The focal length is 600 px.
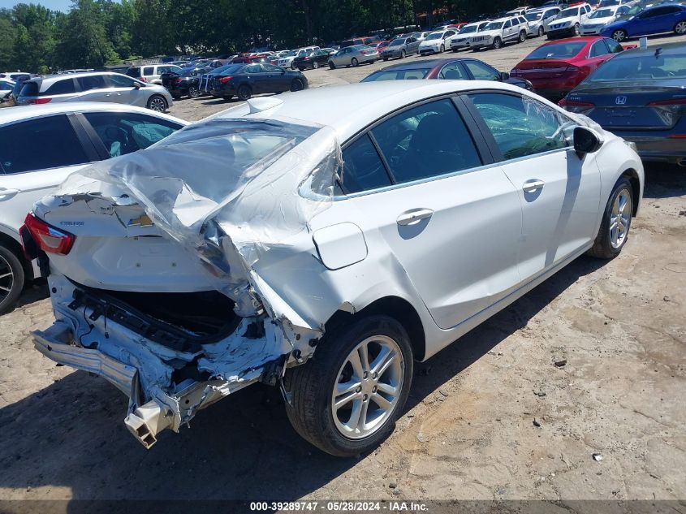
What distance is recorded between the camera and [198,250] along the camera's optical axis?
2.54 m

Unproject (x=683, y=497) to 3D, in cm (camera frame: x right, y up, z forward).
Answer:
(155, -110, 274)

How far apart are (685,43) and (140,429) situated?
8.24m

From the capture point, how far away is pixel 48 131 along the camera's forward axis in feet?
18.1

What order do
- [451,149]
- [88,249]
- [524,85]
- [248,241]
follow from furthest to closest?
1. [524,85]
2. [451,149]
3. [88,249]
4. [248,241]

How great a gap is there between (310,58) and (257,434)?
1652 inches

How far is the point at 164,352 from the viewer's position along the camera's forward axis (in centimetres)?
280

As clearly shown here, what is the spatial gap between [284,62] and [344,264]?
143 feet

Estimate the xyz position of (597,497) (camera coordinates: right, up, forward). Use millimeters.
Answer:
(1188, -1120, 2789)

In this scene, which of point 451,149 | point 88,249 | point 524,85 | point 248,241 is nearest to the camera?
point 248,241

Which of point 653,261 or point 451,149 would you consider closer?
point 451,149

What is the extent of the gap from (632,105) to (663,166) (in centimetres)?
157

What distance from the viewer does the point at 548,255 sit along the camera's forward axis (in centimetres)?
418

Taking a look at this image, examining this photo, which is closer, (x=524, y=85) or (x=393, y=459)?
(x=393, y=459)

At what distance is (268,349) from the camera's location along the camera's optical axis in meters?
2.61

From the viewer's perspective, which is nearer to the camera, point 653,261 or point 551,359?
point 551,359

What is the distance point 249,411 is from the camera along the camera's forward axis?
12.0 ft

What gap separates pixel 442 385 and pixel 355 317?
3.77 feet

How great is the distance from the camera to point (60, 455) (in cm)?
340

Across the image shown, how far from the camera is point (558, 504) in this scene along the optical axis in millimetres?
2766

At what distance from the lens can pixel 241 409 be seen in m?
3.67

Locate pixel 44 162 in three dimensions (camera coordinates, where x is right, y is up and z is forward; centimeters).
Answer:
(-271, 86, 544)

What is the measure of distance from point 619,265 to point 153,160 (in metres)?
4.03
